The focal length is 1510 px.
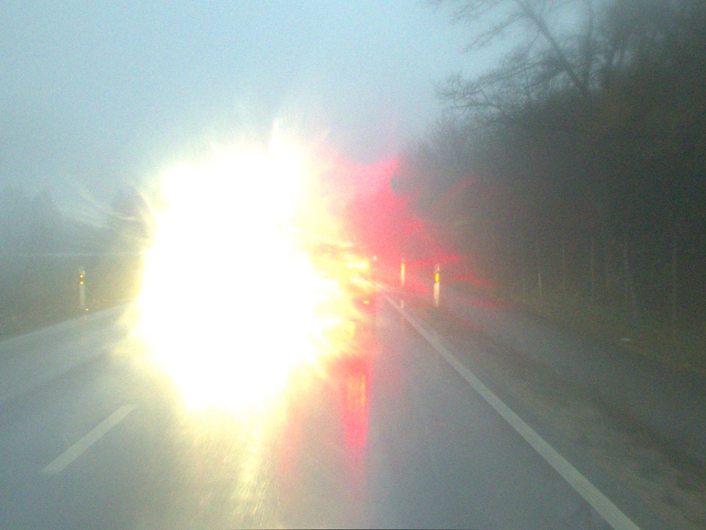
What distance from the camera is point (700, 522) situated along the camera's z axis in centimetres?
881

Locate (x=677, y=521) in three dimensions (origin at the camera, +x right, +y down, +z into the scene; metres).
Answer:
(1.89, 1.48, 8.81)

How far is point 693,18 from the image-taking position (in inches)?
1015

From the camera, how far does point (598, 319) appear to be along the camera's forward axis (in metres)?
33.4

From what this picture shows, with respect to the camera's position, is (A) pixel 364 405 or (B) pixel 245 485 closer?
(B) pixel 245 485

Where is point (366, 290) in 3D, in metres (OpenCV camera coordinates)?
(0.21, 0.40, 23.81)

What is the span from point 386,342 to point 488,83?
1815cm

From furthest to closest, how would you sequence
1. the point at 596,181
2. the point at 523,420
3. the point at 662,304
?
the point at 596,181 > the point at 662,304 > the point at 523,420

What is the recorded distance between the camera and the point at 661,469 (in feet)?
35.7

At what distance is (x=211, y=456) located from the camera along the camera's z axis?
10.6m

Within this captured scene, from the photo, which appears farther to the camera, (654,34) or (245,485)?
(654,34)

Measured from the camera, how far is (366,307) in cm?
2382

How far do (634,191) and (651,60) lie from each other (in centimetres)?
1117

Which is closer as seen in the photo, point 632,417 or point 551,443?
point 551,443

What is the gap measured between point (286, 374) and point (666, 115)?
314 inches

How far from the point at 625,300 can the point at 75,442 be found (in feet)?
102

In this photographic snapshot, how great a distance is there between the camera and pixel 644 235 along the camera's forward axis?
1408 inches

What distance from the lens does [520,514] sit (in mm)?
8522

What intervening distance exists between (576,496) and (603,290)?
106ft

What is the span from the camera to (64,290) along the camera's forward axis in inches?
1533

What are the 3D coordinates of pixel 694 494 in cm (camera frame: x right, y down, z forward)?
(227, 151, 1004)

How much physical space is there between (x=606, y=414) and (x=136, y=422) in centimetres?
475

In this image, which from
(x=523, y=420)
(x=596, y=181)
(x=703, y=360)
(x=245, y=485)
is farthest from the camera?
(x=596, y=181)
